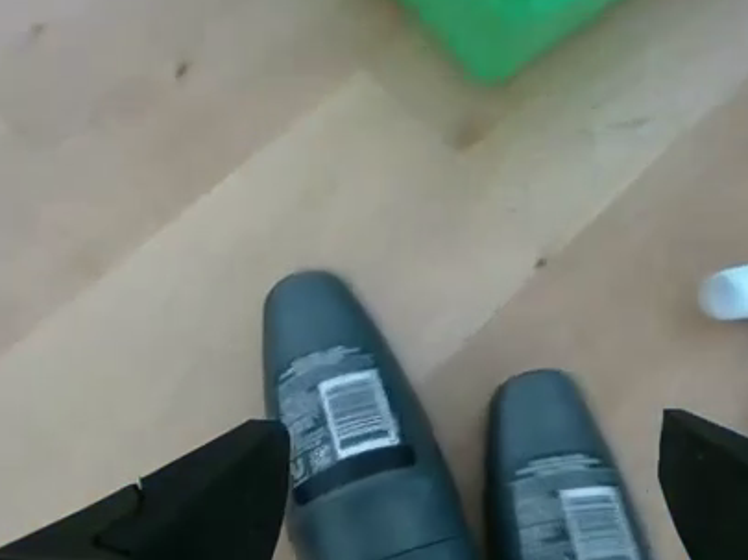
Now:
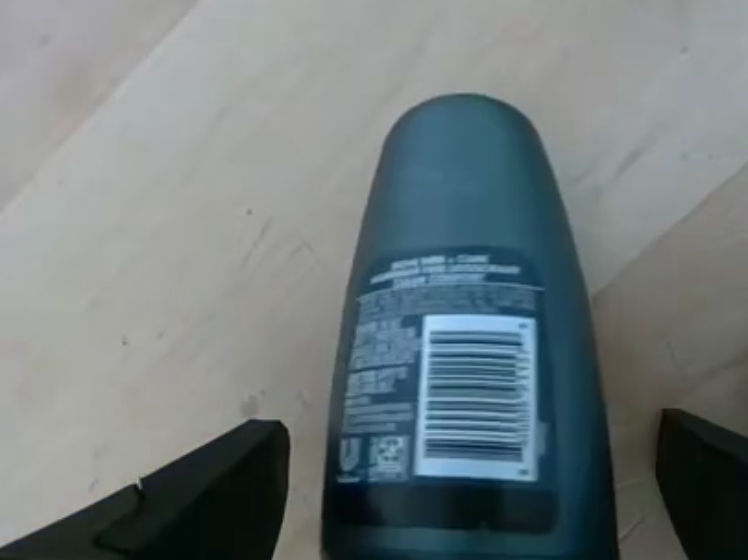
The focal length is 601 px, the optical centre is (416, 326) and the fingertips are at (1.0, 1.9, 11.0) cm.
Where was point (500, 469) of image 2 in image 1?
[381, 442]
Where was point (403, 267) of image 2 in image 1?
[298, 363]
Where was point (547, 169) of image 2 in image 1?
[358, 304]
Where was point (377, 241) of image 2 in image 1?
[278, 354]
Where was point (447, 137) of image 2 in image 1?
[301, 292]
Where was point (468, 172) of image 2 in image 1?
[317, 308]
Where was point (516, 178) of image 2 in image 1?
[342, 309]
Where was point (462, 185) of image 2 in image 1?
[316, 315]
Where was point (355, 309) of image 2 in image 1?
[275, 394]
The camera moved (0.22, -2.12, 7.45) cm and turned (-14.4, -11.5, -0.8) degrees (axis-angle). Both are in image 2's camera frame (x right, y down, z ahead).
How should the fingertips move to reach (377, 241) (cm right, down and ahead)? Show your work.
Same point in image 1: (278, 354)
Lens distortion: small
With the camera's turn undone = (278, 354) rotated by (14.4, 11.5, 0.8) degrees = (401, 201)
Disparity in y = 201 - 241 = -40 px
Pixels from centre = 201 - 326 = -125 px
Depth = (focal length * move down - pixels from centre * move ahead) / disparity = (601 * (-2.12) - (-125) * 7.45) / (-40) = (-1274.12 - (-931.25)) / (-40) = -342.87 / (-40) = 8.6 cm
Right of the camera = (x - centre x) * depth / focal length = (377 - 416) * 8.6 / 601 = -0.6 cm
Down from the camera = (y - centre y) * depth / focal length = (241 - 326) * 8.6 / 601 = -1.2 cm
Offset = (right, down, depth) - fingertips = (-0.6, -1.2, 8.6) - (1.0, 1.9, 11.0) = (-1.6, -3.1, -2.4) cm
Is that point where the fingertips would close? no
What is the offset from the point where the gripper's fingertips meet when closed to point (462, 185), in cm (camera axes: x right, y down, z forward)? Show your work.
Same point in image 1: (316, 315)
Lens distortion: too large to triangulate
Depth: about 9.4 cm
Right of the camera = (x - centre x) * depth / focal length = (462 - 416) * 9.4 / 601 = 0.7 cm
Down from the camera = (y - centre y) * depth / focal length = (185 - 326) * 9.4 / 601 = -2.2 cm
Offset = (right, down, depth) - fingertips = (0.7, -2.2, 9.4) - (1.0, 1.9, 11.0) = (-0.3, -4.1, -1.6) cm
Is that point where the fingertips would close? no
